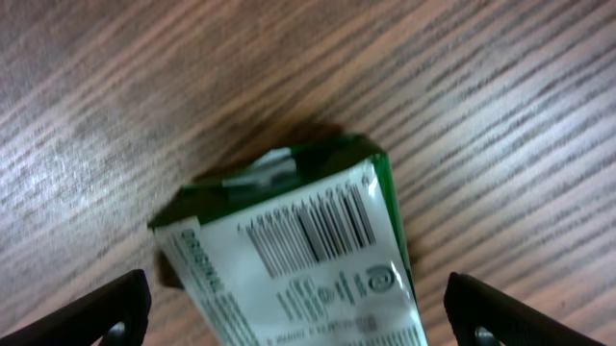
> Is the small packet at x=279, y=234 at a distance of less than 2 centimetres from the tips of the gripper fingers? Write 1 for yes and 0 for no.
0
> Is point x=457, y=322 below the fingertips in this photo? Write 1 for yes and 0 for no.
1
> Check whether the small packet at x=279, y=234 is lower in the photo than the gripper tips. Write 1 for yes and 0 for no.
0
